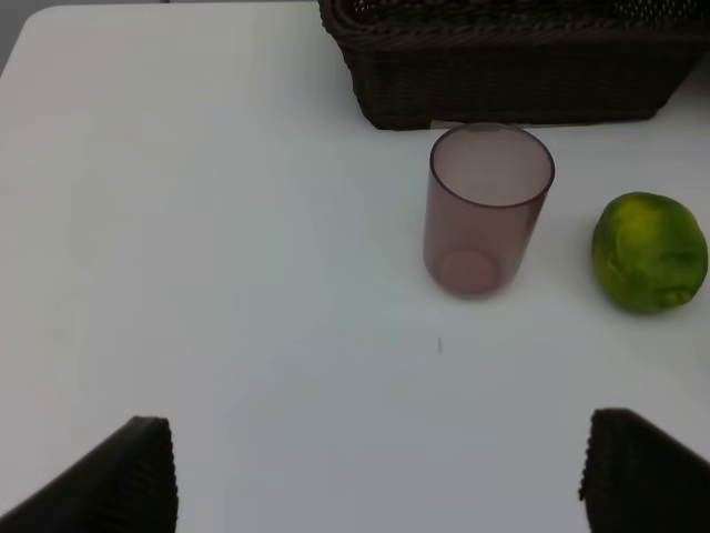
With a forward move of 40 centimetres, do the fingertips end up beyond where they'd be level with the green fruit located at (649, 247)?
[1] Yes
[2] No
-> 1
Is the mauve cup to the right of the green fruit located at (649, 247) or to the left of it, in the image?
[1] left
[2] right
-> 1
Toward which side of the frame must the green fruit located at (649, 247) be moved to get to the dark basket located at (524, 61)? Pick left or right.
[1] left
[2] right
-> 1
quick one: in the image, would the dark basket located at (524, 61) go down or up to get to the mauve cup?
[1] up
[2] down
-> 2
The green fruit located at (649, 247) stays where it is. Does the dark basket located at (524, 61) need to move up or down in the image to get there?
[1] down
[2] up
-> 1
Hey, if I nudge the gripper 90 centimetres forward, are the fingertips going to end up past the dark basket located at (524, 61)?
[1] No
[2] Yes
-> 2
